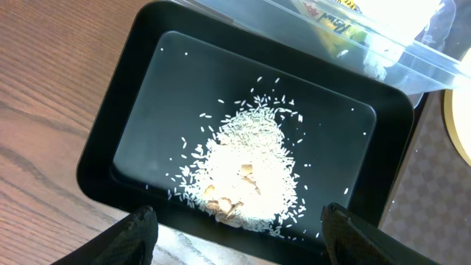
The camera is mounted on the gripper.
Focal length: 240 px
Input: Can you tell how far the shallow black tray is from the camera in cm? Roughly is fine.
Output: 25 cm
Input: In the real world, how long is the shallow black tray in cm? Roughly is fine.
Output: 27 cm
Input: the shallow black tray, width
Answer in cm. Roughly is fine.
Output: 19 cm
